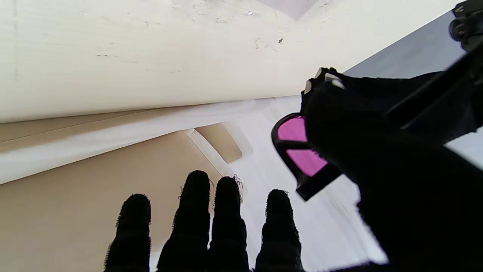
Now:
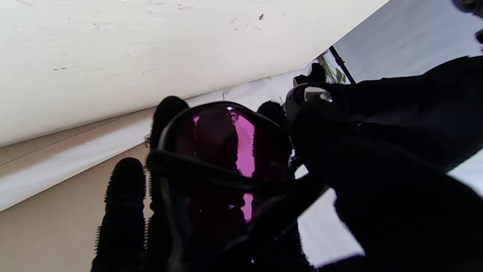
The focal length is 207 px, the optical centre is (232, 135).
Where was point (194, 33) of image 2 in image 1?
[222, 44]
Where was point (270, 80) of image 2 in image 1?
[275, 101]
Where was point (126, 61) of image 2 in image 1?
[159, 59]
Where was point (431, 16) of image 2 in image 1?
[424, 65]
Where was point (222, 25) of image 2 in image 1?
[246, 42]
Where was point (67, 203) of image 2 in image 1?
[75, 184]
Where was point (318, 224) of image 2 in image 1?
[308, 241]
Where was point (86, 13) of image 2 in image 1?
[143, 12]
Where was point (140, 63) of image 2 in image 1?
[169, 63]
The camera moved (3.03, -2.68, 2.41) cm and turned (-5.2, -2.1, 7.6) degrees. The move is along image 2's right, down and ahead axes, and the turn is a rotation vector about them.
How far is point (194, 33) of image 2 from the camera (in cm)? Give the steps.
In image 1: (222, 44)
Lens distortion: small
With the camera's turn undone = (222, 44) rotated by (5.2, 2.1, -7.6) degrees = (216, 23)
Shift in x = 216 - 194 = 22 px
Pixels from centre = 216 - 232 = -16 px
Depth = (focal length * move right - pixels from centre * move ahead) / shift = (207 * 3.03 - (-16) * 2.41) / 22 = (627.21 - (-38.56)) / 22 = 665.77 / 22 = 30.3 cm
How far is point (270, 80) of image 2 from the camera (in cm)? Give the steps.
In image 1: (275, 101)
Lens distortion: small
With the camera's turn undone = (275, 101) rotated by (5.2, 2.1, -7.6) degrees = (278, 75)
Shift in x = 278 - 270 = 8 px, too small to triangulate
Depth: about 74.4 cm
